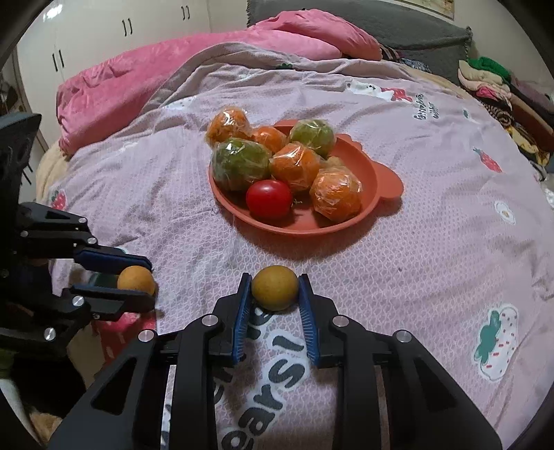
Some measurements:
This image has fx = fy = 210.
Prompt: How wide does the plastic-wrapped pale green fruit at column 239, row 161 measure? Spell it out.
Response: Four centimetres

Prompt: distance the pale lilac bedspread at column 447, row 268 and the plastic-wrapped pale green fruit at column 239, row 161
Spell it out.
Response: Sixteen centimetres

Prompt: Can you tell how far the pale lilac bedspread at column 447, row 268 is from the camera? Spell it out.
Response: Ten centimetres

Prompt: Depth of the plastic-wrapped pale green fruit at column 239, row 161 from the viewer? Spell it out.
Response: Fifteen centimetres

